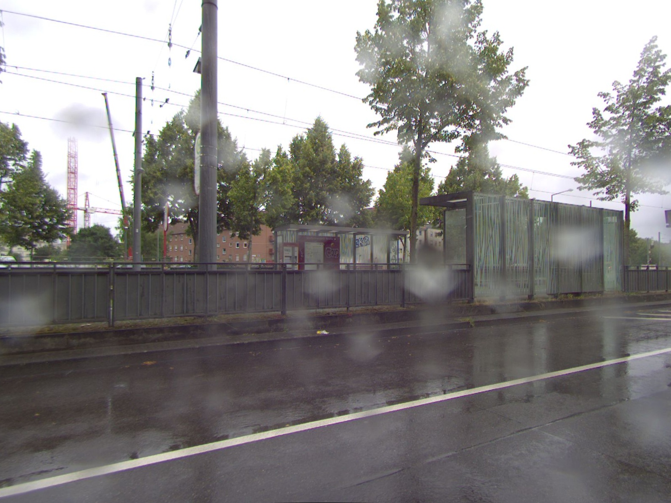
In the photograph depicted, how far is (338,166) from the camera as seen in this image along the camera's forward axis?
32.3 meters

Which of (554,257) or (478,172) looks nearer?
(554,257)

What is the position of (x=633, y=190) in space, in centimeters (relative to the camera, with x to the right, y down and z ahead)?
(1065, -210, 1507)

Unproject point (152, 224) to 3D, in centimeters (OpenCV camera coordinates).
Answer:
(-1276, -183, 2855)

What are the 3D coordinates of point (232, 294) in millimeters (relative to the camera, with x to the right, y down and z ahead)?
(-1797, 725, 7116)

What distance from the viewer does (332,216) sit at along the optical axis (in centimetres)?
3727

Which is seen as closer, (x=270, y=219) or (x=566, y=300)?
(x=566, y=300)

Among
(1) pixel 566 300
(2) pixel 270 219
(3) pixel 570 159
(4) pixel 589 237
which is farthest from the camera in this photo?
(2) pixel 270 219

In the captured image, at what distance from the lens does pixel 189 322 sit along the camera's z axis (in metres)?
6.54

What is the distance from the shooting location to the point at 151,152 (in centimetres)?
2866

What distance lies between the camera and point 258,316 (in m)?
7.24

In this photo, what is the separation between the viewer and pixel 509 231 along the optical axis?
11043 mm

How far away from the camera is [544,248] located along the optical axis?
1238 cm

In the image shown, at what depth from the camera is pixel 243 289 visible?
23.6 feet

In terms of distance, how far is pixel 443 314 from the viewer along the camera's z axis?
945cm

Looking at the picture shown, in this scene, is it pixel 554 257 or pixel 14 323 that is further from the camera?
pixel 554 257

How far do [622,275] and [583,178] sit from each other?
147 inches

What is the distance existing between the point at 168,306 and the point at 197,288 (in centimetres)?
52

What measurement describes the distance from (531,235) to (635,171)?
19.4 feet

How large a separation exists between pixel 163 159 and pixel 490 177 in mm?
33580

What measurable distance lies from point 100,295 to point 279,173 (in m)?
14.3

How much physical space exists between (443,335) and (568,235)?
19.1 ft

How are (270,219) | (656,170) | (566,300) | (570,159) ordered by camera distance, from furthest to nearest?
(270,219) → (570,159) → (656,170) → (566,300)
